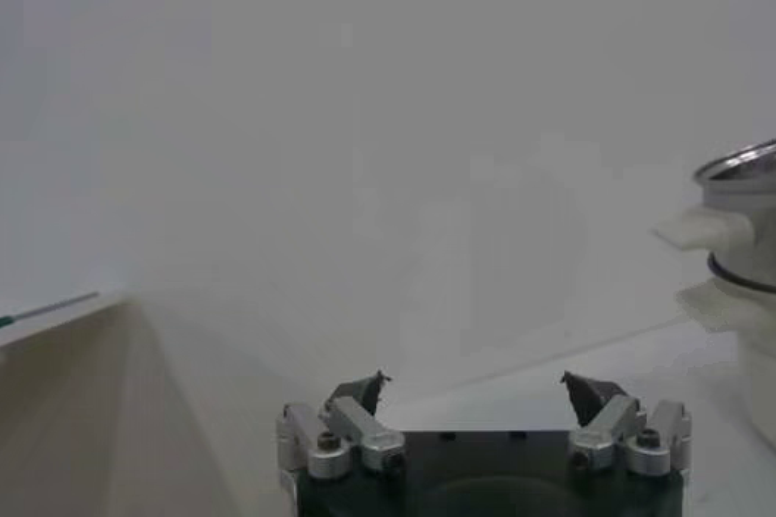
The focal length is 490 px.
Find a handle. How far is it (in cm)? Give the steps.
Position in the image: (709, 229)
Edges: (653, 229), (753, 229)
Size in pixels = 753 - 653 = 100 px
True size ~ 7.0 cm
Depth = focal length * true size / size in pixels = 490 * 7.0 / 100 = 34.3 cm
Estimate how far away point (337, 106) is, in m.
0.616
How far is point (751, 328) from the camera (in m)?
0.335
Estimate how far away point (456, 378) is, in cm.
69.4
